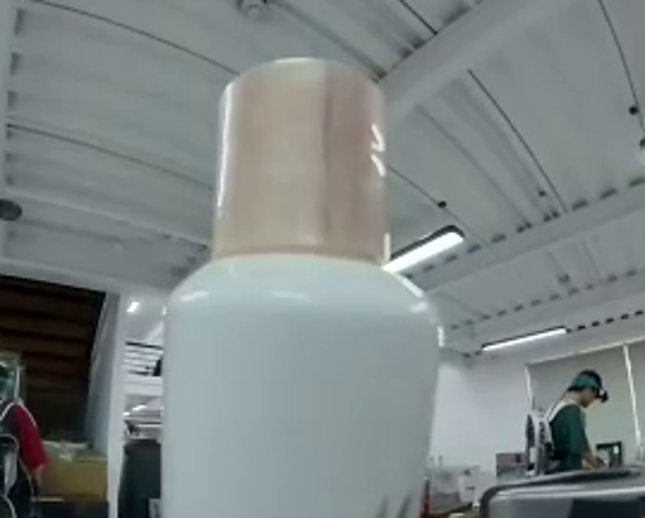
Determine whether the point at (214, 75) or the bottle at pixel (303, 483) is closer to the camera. The bottle at pixel (303, 483)
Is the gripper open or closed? Can't tell; no gripper is clearly visible
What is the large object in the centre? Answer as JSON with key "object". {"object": "white bottle with a pinkish-beige cap"}
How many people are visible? Two people
